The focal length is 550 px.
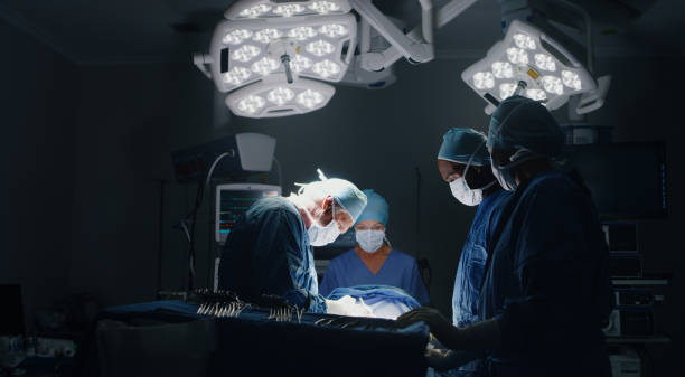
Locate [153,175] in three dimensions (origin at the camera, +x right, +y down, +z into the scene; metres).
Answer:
(-1.51, -0.11, 4.40)

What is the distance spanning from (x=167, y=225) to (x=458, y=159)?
2.83 meters

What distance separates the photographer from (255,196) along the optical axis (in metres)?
3.38

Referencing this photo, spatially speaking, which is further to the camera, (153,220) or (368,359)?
(153,220)

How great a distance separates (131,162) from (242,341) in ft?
12.1

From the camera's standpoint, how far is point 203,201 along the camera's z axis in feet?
14.1

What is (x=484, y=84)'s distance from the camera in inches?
97.0

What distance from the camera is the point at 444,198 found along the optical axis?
13.8ft

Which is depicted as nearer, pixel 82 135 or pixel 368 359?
pixel 368 359

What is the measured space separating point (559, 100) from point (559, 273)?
1355 mm

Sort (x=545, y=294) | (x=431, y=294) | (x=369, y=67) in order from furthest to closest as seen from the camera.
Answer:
(x=431, y=294), (x=369, y=67), (x=545, y=294)

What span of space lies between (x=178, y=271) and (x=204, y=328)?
3.38 metres

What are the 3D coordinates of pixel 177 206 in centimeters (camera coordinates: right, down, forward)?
(-131, 14, 435)

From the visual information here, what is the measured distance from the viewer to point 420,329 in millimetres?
1061

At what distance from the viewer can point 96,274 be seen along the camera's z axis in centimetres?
438

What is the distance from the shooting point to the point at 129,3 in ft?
11.1

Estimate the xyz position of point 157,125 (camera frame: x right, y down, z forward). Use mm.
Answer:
(-1496, -506, 4434)

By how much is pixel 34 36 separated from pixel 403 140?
109 inches

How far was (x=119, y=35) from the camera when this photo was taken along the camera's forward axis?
3.96 m

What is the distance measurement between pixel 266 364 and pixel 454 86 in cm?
353

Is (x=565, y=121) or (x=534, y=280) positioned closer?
(x=534, y=280)

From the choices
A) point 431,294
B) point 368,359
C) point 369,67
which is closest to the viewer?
point 368,359

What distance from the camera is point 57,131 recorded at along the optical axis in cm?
423
